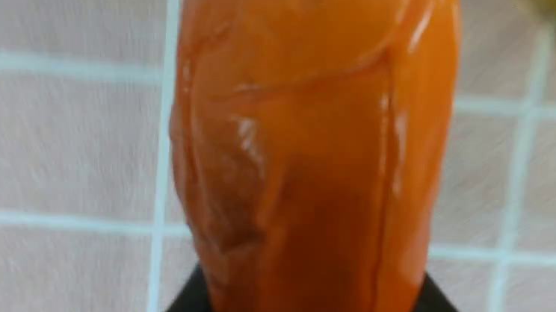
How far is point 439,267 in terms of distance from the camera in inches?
6.60

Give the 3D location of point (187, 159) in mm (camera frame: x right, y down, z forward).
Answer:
(-11, 0, 82)

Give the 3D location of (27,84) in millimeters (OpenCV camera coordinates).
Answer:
(-57, -16, 155)

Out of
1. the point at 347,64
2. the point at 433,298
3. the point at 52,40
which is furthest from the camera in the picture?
the point at 52,40

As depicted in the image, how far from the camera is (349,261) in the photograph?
0.077 m

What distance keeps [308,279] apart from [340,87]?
2.3 cm

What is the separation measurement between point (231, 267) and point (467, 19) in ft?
0.312

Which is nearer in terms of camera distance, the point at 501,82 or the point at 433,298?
the point at 433,298

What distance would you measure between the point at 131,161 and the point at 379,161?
0.099 meters

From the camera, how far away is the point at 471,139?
158mm

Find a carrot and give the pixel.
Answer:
(313,128)

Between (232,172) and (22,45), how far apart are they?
96 millimetres

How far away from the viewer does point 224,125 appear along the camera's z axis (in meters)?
0.075

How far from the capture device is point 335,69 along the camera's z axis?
0.070 m

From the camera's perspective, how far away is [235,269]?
0.081m

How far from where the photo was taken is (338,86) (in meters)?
0.070

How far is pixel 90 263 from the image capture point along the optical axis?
0.548 feet
